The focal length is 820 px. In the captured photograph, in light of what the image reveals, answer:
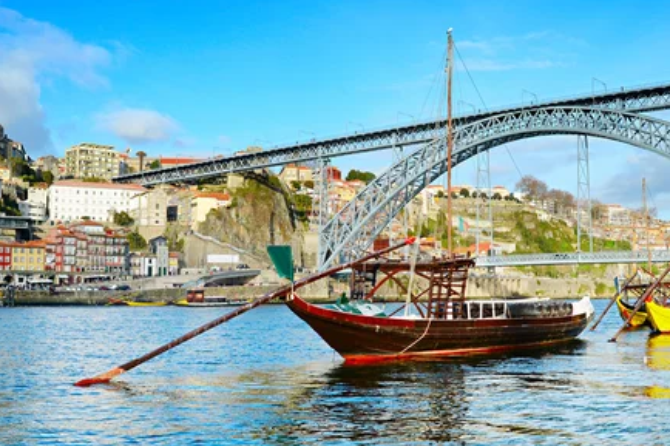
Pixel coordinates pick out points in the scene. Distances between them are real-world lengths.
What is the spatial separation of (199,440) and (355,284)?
14230 mm

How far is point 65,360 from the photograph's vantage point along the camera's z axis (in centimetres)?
2392

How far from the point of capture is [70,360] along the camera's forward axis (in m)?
23.9

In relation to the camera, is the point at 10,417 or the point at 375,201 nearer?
the point at 10,417

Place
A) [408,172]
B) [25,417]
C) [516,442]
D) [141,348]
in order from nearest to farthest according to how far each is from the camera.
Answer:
[516,442], [25,417], [141,348], [408,172]

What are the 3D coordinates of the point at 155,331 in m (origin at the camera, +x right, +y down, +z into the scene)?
(-8.26, 4.97, 38.19)

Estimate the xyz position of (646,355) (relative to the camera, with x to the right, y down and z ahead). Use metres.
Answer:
(9.37, 4.00, 24.30)

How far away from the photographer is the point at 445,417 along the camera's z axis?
13147mm

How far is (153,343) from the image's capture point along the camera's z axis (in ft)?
99.8

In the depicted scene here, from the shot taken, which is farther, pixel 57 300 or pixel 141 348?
pixel 57 300

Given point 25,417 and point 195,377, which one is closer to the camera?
point 25,417

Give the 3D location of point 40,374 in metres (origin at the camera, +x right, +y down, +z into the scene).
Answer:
(-7.12, 3.67, 20.24)

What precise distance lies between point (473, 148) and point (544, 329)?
36496 millimetres

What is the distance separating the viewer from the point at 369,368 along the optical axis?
2079cm

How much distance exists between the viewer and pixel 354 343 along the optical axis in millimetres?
21451

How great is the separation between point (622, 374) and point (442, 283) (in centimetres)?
585

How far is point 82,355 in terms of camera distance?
2543 centimetres

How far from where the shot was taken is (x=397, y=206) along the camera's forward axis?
216ft

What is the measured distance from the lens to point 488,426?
12.3 metres

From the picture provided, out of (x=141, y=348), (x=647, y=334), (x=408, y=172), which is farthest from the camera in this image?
(x=408, y=172)

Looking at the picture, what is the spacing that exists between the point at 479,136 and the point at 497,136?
1487mm

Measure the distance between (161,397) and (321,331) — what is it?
619 cm

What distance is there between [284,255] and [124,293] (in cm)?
6038
